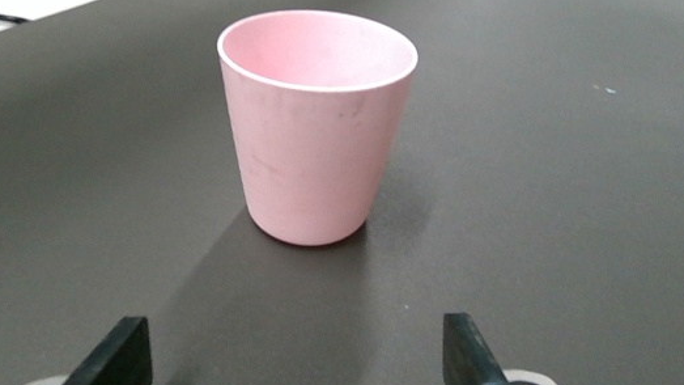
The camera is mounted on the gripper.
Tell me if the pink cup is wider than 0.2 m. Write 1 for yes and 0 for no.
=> 0
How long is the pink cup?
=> close to 0.099 m
